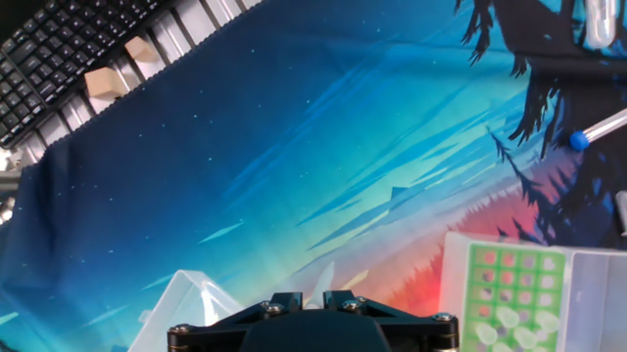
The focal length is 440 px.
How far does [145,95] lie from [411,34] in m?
0.352

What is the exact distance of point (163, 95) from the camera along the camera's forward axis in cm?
58.1

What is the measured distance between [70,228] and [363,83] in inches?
16.92

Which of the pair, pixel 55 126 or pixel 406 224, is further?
pixel 55 126

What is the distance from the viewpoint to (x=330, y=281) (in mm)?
563

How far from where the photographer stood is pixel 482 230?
0.548 m

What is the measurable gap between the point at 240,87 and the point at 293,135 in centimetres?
9.3

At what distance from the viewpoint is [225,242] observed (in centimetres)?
57.4

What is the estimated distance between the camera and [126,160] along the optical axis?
0.585 metres

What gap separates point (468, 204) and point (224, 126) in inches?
12.78

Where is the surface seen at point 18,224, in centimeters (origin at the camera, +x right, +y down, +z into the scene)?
(-36.7, 5.2, 54.4)

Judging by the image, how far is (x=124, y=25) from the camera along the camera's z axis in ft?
1.843

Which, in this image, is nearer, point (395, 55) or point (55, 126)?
point (395, 55)

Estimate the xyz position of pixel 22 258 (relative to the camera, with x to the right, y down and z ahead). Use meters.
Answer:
(-0.371, 0.096, 0.555)

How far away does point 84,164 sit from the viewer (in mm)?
589

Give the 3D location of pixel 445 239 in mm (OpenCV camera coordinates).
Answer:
(159, 71, 552)

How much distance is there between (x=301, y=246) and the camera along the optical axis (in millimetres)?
567

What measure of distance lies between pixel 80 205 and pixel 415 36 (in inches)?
19.16

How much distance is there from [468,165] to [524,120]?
0.280 feet

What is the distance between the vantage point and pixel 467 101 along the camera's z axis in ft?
1.796

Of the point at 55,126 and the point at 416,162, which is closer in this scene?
the point at 416,162
